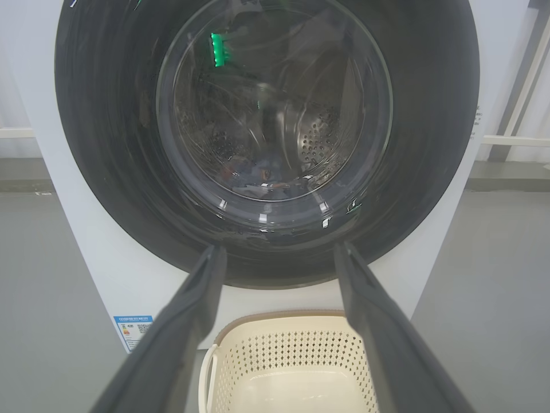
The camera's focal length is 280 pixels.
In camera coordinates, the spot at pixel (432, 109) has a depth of 34.4cm.
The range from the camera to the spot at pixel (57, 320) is 66.7cm.
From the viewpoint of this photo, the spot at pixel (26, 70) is 32.2cm away.
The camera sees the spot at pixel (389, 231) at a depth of 41.4cm.
